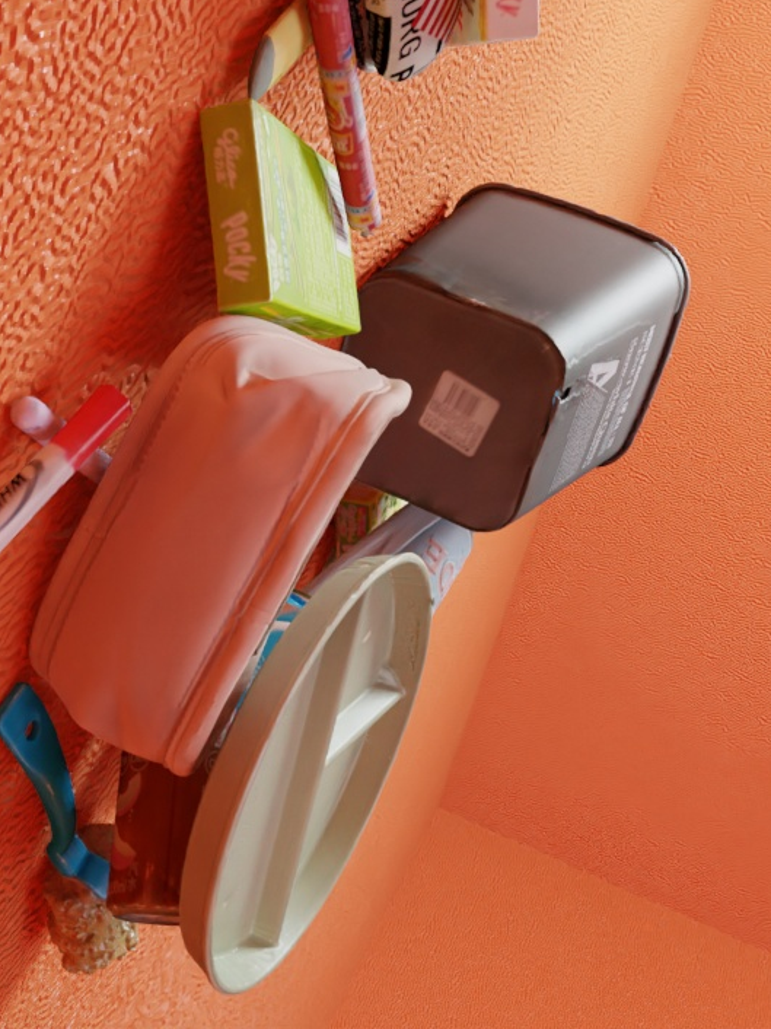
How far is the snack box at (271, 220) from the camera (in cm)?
61.9
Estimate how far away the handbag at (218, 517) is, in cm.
63.8
